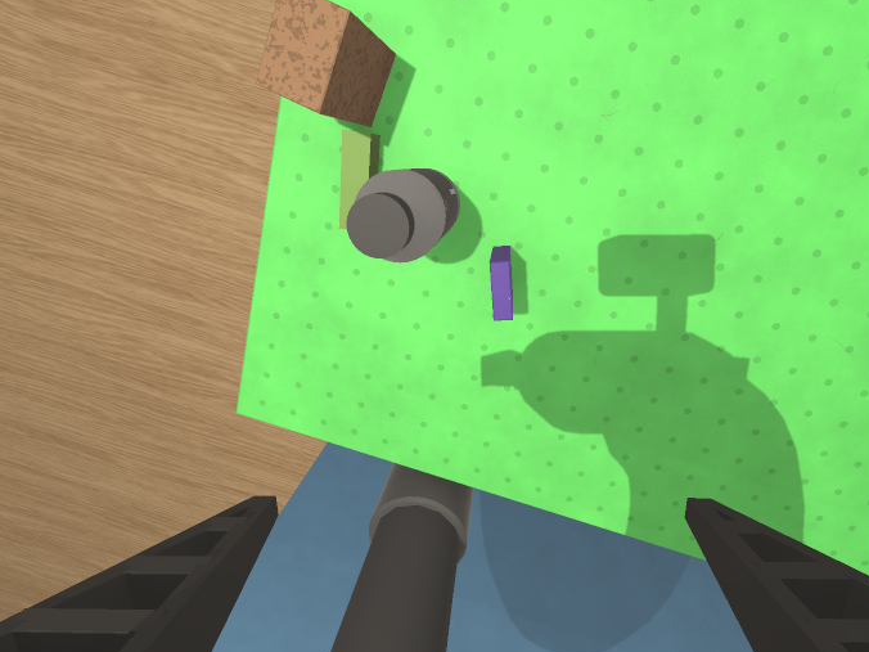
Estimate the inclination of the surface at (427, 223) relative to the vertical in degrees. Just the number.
25
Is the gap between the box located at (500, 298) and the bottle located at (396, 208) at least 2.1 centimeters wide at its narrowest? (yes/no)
Yes.
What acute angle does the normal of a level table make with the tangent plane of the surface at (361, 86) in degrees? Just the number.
0
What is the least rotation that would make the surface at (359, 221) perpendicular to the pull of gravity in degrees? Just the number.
0
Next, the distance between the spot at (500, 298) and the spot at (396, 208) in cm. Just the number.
10.5
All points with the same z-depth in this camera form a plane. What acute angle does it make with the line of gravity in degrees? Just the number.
68
